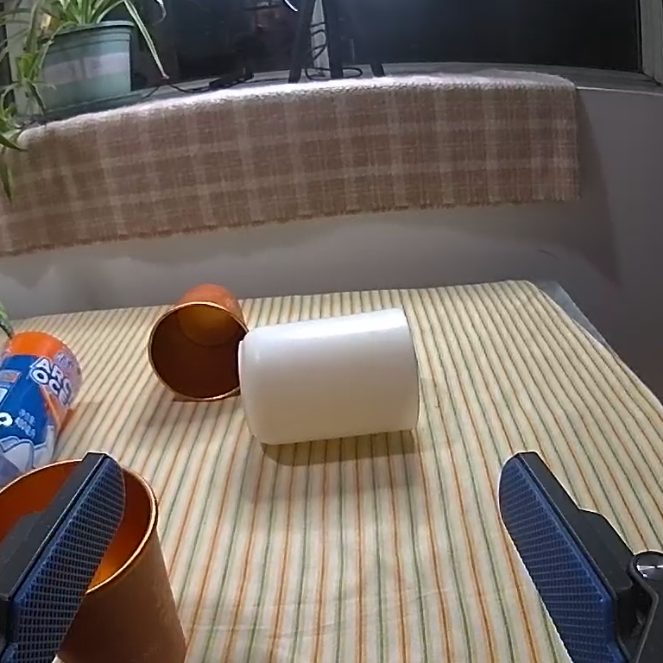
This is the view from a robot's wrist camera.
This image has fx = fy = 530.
### Suppose the orange paper cup at x=123, y=645 and a cup placed at the exact middle of the image trade positions. Which way does the orange paper cup at x=123, y=645 travel, left or right?
right

### Compared with the orange paper cup at x=123, y=645, does the white cup at x=344, y=376 have more room between it and the photo's top edge?
no

### Which direction, left or right from the camera's perspective, does the white cup at x=344, y=376 travel if someone pushes it directly toward the orange paper cup at x=123, y=645?
left

### Pulled directly away from the camera, would the white cup at x=344, y=376 lead the way ahead of the orange paper cup at x=123, y=645?
yes

